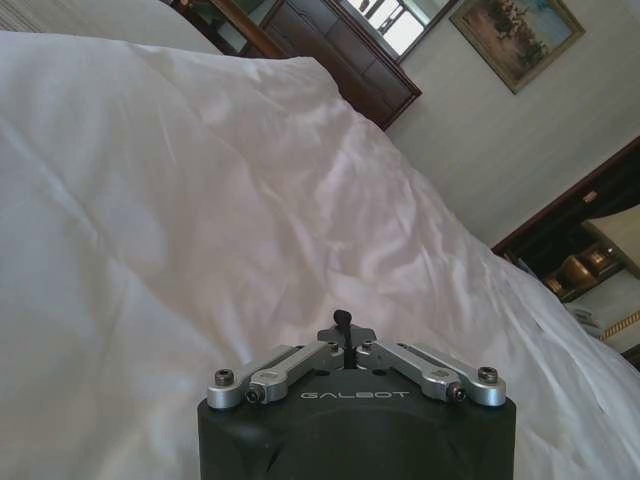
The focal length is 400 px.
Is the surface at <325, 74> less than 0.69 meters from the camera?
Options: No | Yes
No
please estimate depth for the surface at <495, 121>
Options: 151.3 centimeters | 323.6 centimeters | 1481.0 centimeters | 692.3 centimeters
323.6 centimeters
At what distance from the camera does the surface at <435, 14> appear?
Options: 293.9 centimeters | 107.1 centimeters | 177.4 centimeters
293.9 centimeters
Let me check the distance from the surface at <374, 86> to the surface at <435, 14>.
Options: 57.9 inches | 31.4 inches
31.4 inches
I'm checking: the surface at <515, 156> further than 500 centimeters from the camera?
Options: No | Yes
No
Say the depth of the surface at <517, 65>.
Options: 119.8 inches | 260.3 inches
119.8 inches
